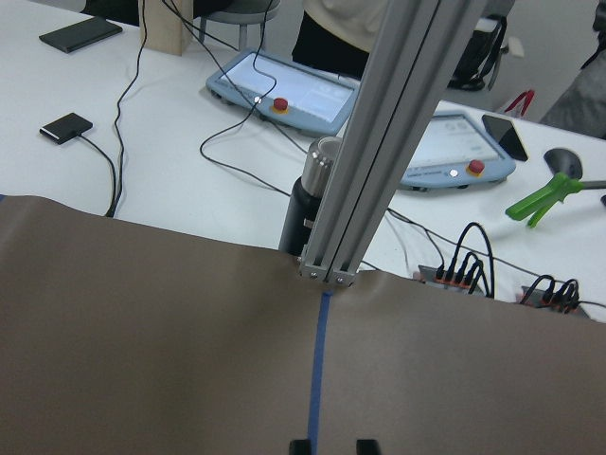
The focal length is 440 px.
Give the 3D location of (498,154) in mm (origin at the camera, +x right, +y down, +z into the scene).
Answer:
(420, -162, 944)

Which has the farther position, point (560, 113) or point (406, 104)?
point (560, 113)

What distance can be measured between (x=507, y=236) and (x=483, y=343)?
35.9cm

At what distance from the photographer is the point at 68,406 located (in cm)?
38.4

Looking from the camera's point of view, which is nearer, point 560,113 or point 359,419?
point 359,419

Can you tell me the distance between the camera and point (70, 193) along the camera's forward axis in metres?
0.662

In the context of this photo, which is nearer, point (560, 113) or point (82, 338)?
point (82, 338)

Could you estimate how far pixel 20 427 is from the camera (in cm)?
36.6

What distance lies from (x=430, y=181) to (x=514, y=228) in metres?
0.183

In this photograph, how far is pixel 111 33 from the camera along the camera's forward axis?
3.260 ft

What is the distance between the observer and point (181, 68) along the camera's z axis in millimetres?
972

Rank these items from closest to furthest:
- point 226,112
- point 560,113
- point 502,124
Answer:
point 226,112 → point 502,124 → point 560,113

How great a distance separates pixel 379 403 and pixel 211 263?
0.781 feet

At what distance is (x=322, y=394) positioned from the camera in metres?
0.437

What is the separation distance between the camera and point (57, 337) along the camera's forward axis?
1.380 ft

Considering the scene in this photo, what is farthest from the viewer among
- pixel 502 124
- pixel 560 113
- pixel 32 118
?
pixel 560 113

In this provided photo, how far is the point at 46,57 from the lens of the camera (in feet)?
2.914

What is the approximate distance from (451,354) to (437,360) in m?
0.021

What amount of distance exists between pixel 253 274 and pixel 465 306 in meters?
0.267

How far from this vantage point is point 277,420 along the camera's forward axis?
41.1cm

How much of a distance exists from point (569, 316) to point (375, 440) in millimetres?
331

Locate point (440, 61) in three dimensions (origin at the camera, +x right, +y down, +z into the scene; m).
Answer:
(0.105, -0.129, 0.336)

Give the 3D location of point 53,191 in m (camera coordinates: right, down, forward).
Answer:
(-0.374, -0.056, 0.658)
